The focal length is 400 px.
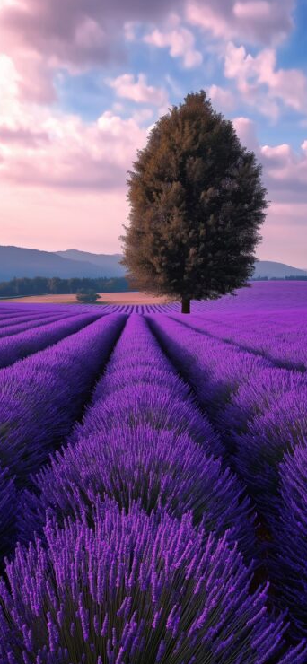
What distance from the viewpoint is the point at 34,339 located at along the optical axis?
7743mm

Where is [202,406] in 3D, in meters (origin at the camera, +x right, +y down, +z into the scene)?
(0.60, 0.91, 4.88)

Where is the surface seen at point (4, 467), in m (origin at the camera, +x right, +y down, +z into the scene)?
(-0.82, 0.75, 2.19)

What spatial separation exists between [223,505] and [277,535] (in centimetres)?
31

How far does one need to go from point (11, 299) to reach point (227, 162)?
38.6 meters

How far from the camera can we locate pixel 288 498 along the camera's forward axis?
173 cm

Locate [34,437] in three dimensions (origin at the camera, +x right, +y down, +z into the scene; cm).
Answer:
(-83, 73, 277)

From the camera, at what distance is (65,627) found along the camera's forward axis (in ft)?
2.88

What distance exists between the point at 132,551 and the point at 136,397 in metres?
1.69

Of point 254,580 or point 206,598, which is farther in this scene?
point 254,580

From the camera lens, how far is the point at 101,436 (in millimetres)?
2044

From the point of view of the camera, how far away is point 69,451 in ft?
6.43

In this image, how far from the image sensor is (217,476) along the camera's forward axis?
183cm

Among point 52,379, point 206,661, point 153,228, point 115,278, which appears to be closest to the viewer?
point 206,661

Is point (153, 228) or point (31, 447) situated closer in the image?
point (31, 447)

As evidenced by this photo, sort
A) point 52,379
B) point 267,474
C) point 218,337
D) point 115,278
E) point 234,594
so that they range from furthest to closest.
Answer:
point 115,278 → point 218,337 → point 52,379 → point 267,474 → point 234,594

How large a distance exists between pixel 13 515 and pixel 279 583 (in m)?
1.18

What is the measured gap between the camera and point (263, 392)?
3.09m

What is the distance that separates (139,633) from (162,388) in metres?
2.37

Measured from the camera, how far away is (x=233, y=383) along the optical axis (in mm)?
3974

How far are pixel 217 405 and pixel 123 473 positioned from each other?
96.8 inches

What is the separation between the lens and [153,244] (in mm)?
17893
